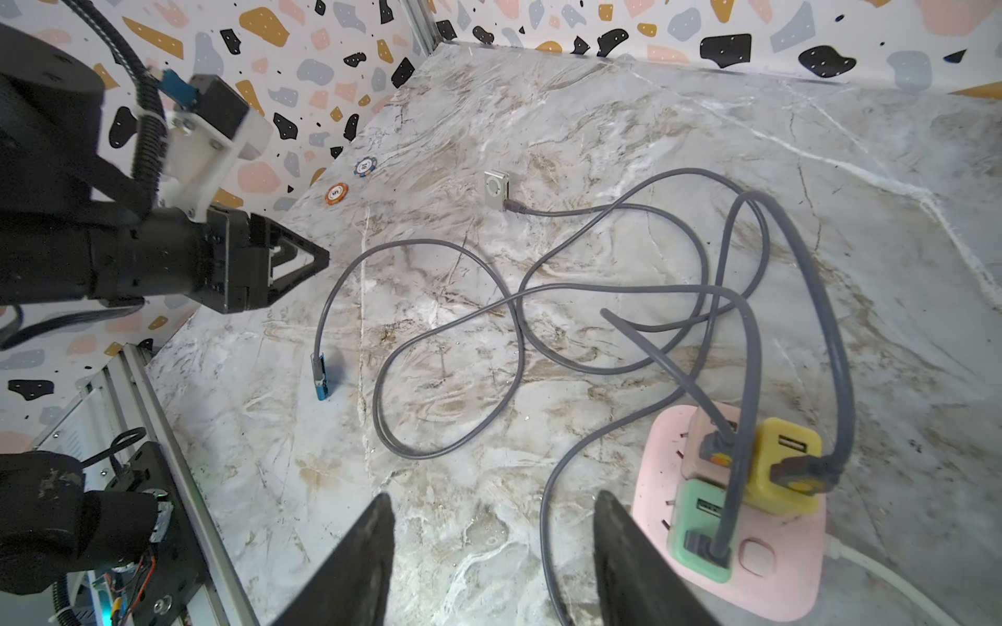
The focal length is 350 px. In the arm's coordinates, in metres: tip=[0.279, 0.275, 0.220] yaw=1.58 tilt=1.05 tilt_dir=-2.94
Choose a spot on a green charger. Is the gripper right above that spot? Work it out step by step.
Green charger: at (697, 512)
Going straight down, the gripper lands at: (579, 533)
Gap right in the image ≈ 0.069 m
Gap up in the image ≈ 0.006 m
Image right, in the arm's axes = (cos(yaw), sin(yaw)) = (cos(1.58), sin(1.58)) = (-0.009, 1.000)
Image up, in the arm's axes = (-sin(yaw), cos(yaw)) = (-1.000, -0.009)
Move = gap right × image right + gap up × image up = 0.069 × (-0.009, 1.000) + 0.006 × (-1.000, -0.009) = (-0.007, 0.069) m
Goal = tip + move = (0.279, 0.275) + (-0.007, 0.069) = (0.272, 0.344) m
Distance to move = √((-0.007)² + 0.069²) = 0.069 m
Lined up (within 0.02 m)? 0.069 ≥ 0.02, so no
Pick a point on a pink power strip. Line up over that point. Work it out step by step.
Pink power strip: at (774, 583)
Going straight down, the gripper lands at: (579, 533)
Gap right in the image ≈ 0.106 m
Gap up in the image ≈ -0.023 m
Image right, in the arm's axes = (cos(yaw), sin(yaw)) = (cos(1.58), sin(1.58)) = (-0.009, 1.000)
Image up, in the arm's axes = (-sin(yaw), cos(yaw)) = (-1.000, -0.009)
Move = gap right × image right + gap up × image up = 0.106 × (-0.009, 1.000) + (-0.023) × (-1.000, -0.009) = (0.022, 0.106) m
Goal = tip + move = (0.279, 0.275) + (0.022, 0.106) = (0.301, 0.381) m
Distance to move = √(0.022² + 0.106²) = 0.108 m
Lined up to begin with (within 0.02 m)? 0.108 ≥ 0.02, so no
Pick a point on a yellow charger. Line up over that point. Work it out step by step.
Yellow charger: at (784, 440)
Going straight down, the gripper lands at: (579, 533)
Gap right in the image ≈ 0.119 m
Gap up in the image ≈ 0.038 m
Image right, in the arm's axes = (cos(yaw), sin(yaw)) = (cos(1.58), sin(1.58)) = (-0.009, 1.000)
Image up, in the arm's axes = (-sin(yaw), cos(yaw)) = (-1.000, -0.009)
Move = gap right × image right + gap up × image up = 0.119 × (-0.009, 1.000) + 0.038 × (-1.000, -0.009) = (-0.039, 0.119) m
Goal = tip + move = (0.279, 0.275) + (-0.039, 0.119) = (0.240, 0.394) m
Distance to move = √((-0.039)² + 0.119²) = 0.125 m
Lined up to begin with (within 0.02 m)? 0.125 ≥ 0.02, so no
